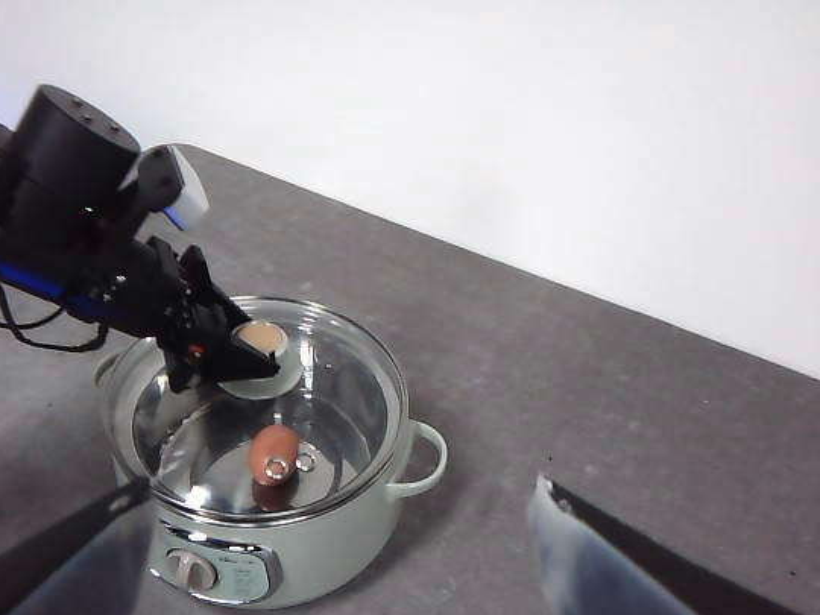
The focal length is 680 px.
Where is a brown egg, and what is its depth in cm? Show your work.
Position in the image: (275, 451)
Edge pixels: (274, 425), (274, 485)
Size in pixels = 485 - 425 = 60 px
Actual size ≈ 5.0 cm
Depth = focal length · actual size / size in pixels = 680 · 5.0 / 60 = 56.7 cm
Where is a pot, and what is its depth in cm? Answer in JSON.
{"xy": [304, 562], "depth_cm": 50.4}
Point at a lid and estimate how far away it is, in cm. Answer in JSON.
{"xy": [350, 395], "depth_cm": 61.6}
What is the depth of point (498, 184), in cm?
86.0
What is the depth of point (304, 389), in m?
0.625
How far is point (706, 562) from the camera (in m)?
0.611
